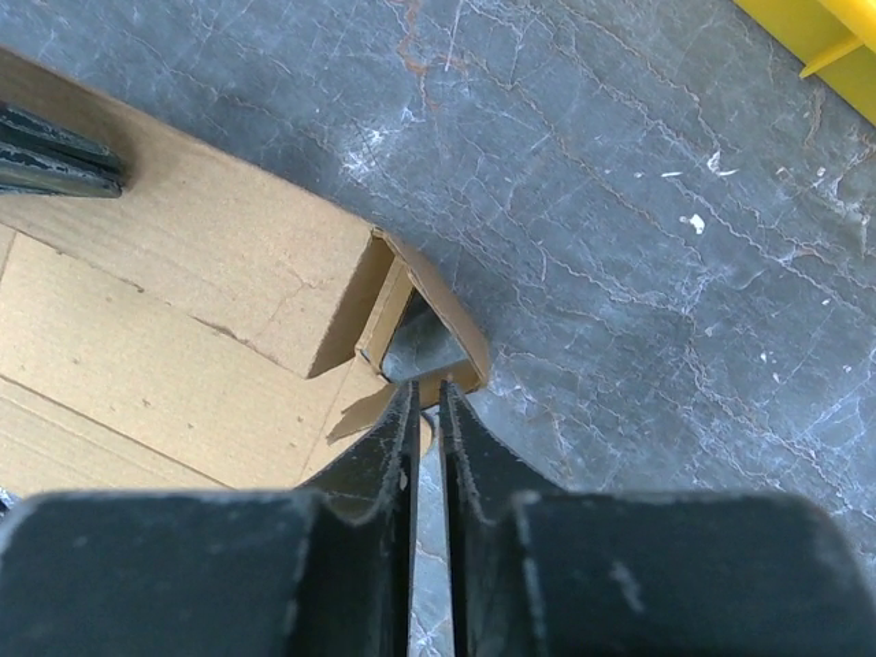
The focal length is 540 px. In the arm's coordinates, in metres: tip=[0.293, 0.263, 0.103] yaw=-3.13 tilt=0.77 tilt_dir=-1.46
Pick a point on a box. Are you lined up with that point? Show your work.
Box: pixel (238, 386)
Where the gripper would land, going straight down: (447, 347)
Error right in the picture ≈ -0.098 m
Error up in the picture ≈ -0.019 m
Picture right, in the arm's axes = (cos(yaw), sin(yaw)) = (cos(-3.13), sin(-3.13)) = (-1.000, -0.012)
Picture up, in the arm's axes = (-sin(yaw), cos(yaw)) = (0.012, -1.000)
Move = error right * picture right + error up * picture up = -0.098 * (-1.000, -0.012) + (-0.019) * (0.012, -1.000) = (0.098, 0.020) m
New position = tip + move = (0.293, 0.263) + (0.098, 0.020) = (0.391, 0.283) m
Length of the move = sqrt(0.098^2 + 0.020^2) = 0.100 m
Lined up (within 0.02 m)? 0.100 >= 0.02, so no
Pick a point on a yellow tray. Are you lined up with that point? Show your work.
Yellow tray: pixel (828, 33)
Where the gripper would land, going straight down: (447, 347)
Error right in the picture ≈ 0.132 m
Error up in the picture ≈ 0.113 m
Picture right, in the arm's axes = (cos(yaw), sin(yaw)) = (cos(-3.13), sin(-3.13)) = (-1.000, -0.012)
Picture up, in the arm's axes = (-sin(yaw), cos(yaw)) = (0.012, -1.000)
Move = error right * picture right + error up * picture up = 0.132 * (-1.000, -0.012) + 0.113 * (0.012, -1.000) = (-0.131, -0.115) m
New position = tip + move = (0.293, 0.263) + (-0.131, -0.115) = (0.162, 0.148) m
Length of the move = sqrt((-0.131)^2 + (-0.115)^2) = 0.174 m
Lined up (within 0.02 m)? 0.174 >= 0.02, so no
